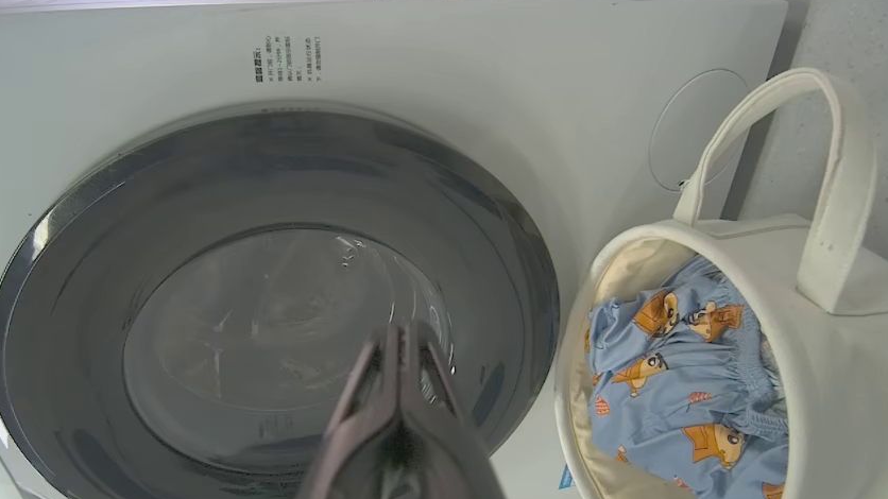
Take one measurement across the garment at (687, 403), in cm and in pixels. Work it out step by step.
Physical span ≈ 18.4 cm
Edges: (680, 266), (692, 491)
Span in pixels = √((692 - 680)² + (491 - 266)²) = 225 px
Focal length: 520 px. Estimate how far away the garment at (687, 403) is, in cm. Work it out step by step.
Distance from the camera = focal length · physical span / span in pixels = 520 · 18.4 / 225 = 42.5 cm
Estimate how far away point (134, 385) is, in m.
0.481
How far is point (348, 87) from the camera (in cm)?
38.7
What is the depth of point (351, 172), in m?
0.379
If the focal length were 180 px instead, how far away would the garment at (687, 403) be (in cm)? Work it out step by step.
Distance from the camera = focal length · physical span / span in pixels = 180 · 18.4 / 225 = 14.7 cm
